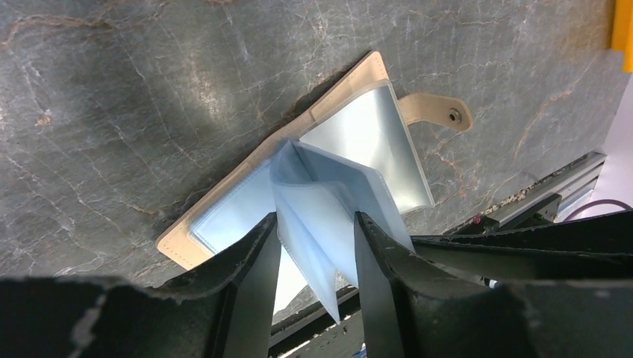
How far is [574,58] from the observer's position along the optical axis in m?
0.360

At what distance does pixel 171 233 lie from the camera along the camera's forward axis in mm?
150

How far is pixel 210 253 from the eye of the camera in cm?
16.6

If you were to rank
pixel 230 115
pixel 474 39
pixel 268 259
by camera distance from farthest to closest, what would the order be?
pixel 474 39 > pixel 230 115 > pixel 268 259

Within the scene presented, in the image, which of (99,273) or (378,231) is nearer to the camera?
(378,231)

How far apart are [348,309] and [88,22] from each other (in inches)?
10.18

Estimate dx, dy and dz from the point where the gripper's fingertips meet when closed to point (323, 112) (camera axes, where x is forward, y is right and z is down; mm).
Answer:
(27, 3, -55)

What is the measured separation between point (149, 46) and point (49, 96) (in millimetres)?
39

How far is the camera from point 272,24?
150 mm

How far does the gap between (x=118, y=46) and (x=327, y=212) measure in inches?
4.13

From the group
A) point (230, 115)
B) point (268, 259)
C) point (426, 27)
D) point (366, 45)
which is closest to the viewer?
point (268, 259)

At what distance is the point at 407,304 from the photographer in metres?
0.060

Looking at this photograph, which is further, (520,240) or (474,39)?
(474,39)

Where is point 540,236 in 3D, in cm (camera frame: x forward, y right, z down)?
(13.6, 9.3, 2.3)

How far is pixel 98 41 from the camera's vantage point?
115 millimetres

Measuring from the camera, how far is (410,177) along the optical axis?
8.54 inches

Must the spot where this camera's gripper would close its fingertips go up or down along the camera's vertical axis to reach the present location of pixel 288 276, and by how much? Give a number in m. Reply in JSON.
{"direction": "down", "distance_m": 0.045}

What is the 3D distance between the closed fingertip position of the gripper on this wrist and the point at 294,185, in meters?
0.019

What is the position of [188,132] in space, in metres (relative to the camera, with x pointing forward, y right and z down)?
(0.145, -0.060, -0.022)

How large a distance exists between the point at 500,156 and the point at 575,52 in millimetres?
152

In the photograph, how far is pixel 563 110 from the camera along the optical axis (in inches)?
15.57

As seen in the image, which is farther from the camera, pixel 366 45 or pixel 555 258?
pixel 366 45

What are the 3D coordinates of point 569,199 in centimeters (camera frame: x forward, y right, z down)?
(56.1, 43.5, 3.3)

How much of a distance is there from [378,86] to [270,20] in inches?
2.49

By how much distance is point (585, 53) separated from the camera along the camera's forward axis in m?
0.373

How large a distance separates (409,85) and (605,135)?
0.540 meters

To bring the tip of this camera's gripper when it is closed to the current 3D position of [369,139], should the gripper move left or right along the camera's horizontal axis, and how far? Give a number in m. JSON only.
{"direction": "right", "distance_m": 0.031}
